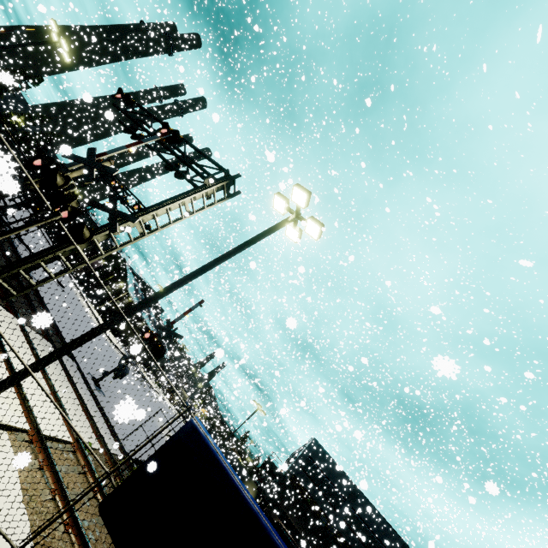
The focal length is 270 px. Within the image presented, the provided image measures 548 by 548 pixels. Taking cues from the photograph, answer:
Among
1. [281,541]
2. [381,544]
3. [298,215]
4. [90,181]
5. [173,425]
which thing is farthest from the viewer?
[173,425]

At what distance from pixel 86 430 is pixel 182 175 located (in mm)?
10240

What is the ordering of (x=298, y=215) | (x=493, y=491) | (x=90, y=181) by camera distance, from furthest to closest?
(x=298, y=215)
(x=90, y=181)
(x=493, y=491)

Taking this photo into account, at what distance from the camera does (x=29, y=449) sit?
6234mm

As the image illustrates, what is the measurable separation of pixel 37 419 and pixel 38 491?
7.08 feet

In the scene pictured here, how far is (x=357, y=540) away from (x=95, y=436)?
42210mm

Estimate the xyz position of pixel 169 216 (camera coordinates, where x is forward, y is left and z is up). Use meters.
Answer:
(9.48, 3.63, 2.00)

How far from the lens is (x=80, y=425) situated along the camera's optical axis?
953 cm

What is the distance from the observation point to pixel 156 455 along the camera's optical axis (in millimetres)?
4969

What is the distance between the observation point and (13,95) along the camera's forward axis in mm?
77625

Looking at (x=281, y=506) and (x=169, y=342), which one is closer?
(x=169, y=342)

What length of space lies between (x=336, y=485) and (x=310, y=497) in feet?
13.0

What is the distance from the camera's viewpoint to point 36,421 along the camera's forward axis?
6680 millimetres

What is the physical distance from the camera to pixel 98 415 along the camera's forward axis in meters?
12.0

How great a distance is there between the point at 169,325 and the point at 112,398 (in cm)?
527

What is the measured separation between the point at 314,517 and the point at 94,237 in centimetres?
4219

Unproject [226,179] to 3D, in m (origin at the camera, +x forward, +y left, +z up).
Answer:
(10.37, 1.80, 3.58)

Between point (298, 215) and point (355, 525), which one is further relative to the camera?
point (355, 525)

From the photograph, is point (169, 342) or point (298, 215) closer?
point (298, 215)

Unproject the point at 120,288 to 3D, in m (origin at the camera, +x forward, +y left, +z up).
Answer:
(51.69, 28.99, -2.67)

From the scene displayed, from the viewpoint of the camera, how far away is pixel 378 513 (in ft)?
123

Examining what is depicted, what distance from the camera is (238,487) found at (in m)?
4.85

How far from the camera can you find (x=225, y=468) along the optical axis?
5.00m
